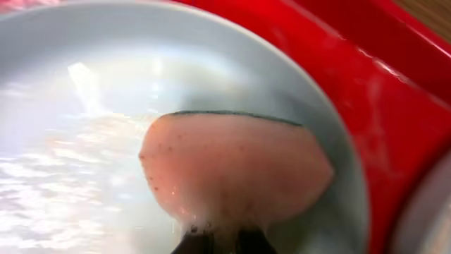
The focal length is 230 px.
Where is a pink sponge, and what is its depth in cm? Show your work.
Location: (236, 169)
Opposite edges: (236, 115), (236, 226)
Apparent size = 226 - 115 = 111 px
Real size ~ 3.7 cm
Depth = focal length * real size / apparent size = 230 * 3.7 / 111 = 7.7 cm
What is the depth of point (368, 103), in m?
0.12
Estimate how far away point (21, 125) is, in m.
0.08
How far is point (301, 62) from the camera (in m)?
0.10
